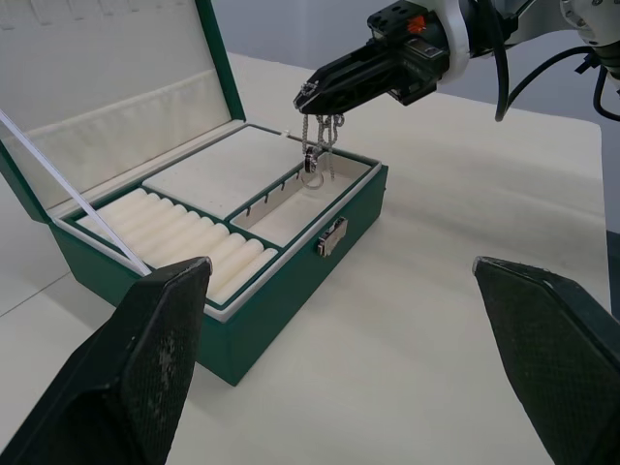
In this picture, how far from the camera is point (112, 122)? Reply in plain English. Roughly 30.8 cm from the viewpoint.
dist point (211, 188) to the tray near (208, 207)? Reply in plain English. roughly 2.3 cm
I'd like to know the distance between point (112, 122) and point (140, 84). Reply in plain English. About 4.4 cm, straight-line.
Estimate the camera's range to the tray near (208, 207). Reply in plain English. Its depth is about 29.3 cm.
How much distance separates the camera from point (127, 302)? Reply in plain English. I'd say 7.0 cm.
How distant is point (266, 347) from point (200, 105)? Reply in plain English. Around 24.7 cm, point to point.
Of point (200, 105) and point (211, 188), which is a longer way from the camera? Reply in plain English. Point (200, 105) lies farther out.
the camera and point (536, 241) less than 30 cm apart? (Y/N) N.
